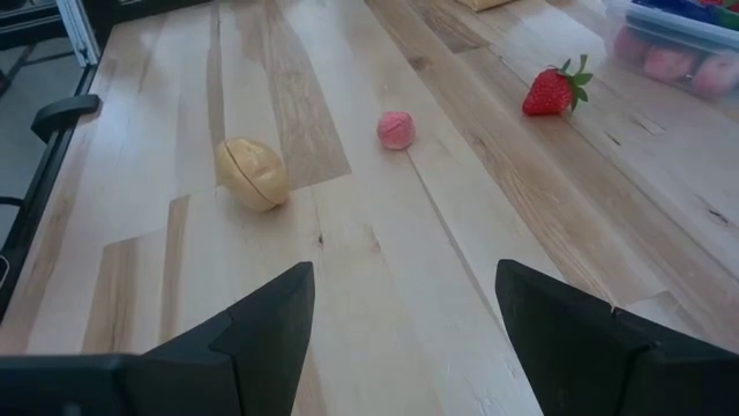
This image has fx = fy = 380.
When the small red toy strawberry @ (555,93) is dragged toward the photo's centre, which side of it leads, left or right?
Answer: left
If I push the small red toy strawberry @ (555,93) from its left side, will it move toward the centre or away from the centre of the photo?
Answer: away from the centre
